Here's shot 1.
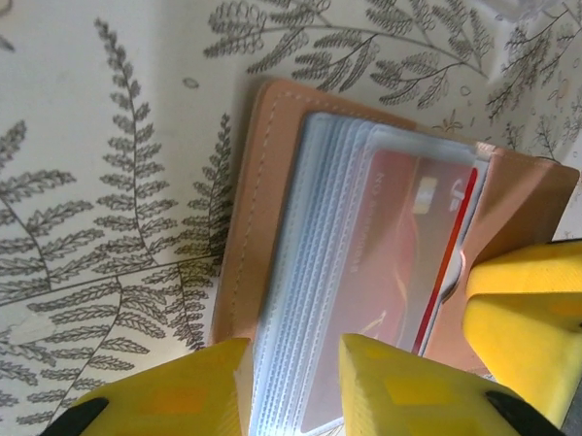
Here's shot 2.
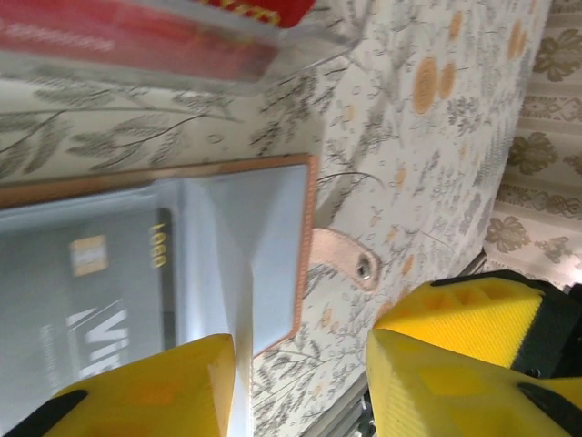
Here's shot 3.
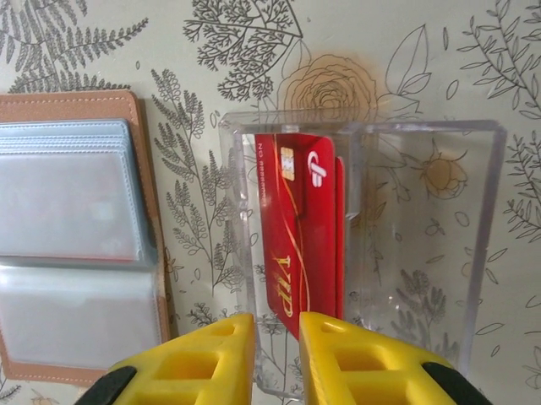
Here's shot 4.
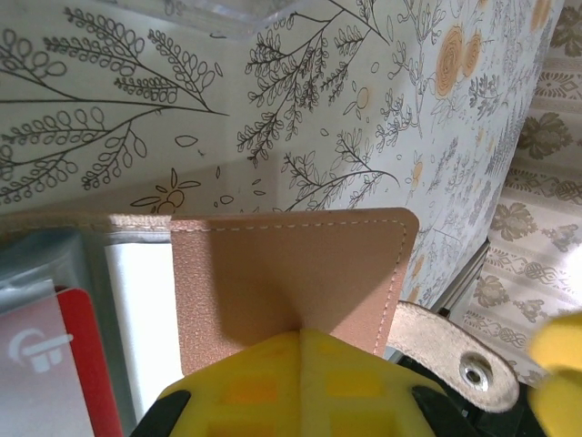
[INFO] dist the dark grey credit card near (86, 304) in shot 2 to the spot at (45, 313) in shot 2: 1.0 centimetres
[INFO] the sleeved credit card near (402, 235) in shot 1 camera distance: 11.1 centimetres
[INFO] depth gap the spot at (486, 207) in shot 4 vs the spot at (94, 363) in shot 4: 40.2 centimetres
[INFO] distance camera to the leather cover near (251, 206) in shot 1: 8.7 centimetres
